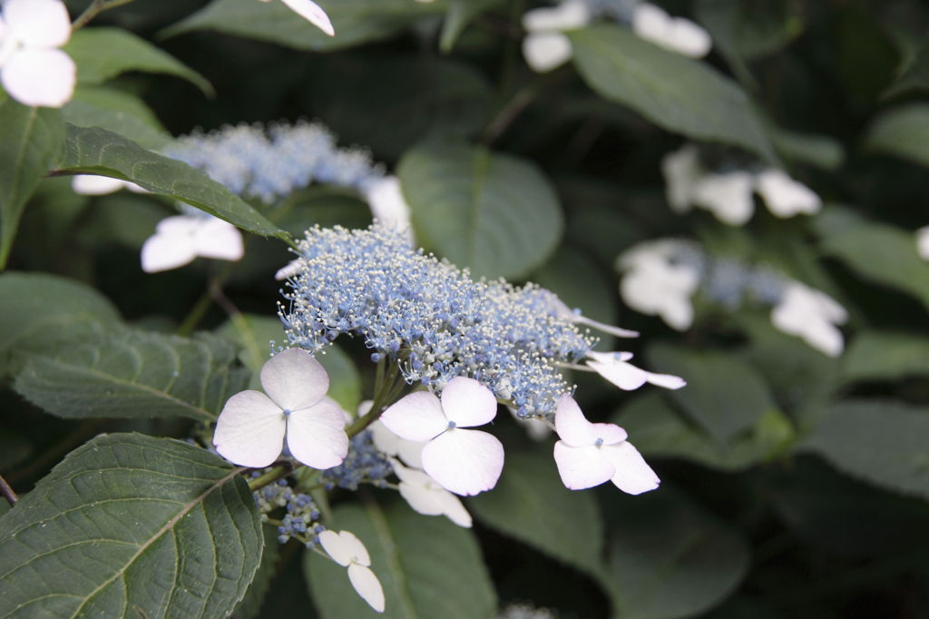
**Need depth of the blurred white flower seen at (x=597, y=454) from the camera. A rough figure will do. Tell me briefly.**
I'd estimate 34 cm.

**Not the pixel distance, the real one: how far is the blurred white flower seen at (x=597, y=454) from the green leaf seen at (x=132, y=377)? A rough figure will do. Tell me briefly.**
About 16 cm apart.

**Give me the depth of the white sterile floret seen at (x=284, y=417). A rough figure will do. Tell me briefly.**
The depth is 33 cm.

**What's the length of the vector from the blue flower bud cluster seen at (x=432, y=315) to the white sterile floret seen at (x=284, y=417)? A rough figure will do. Tell me briefly.**
I'd say 5 cm.

**Point (x=205, y=360) or the white petal seen at (x=464, y=460): which one is nearer the camera? Tell me briefly.**
The white petal seen at (x=464, y=460), I think.

**Measure point (x=205, y=360) to the white petal seen at (x=464, y=460), straight line. A rough figure will do. Tell me briefly.**
Looks like 12 cm.

**In this picture, how far from the camera is the blue flower bud cluster seen at (x=432, y=315)? A rough figure will do. Tell me briefly.**
Maybe 34 cm.

**What's the range from the camera to the green leaf seen at (x=132, y=377)? A rough figure will do. Tell me briefly.**
41 cm or so.

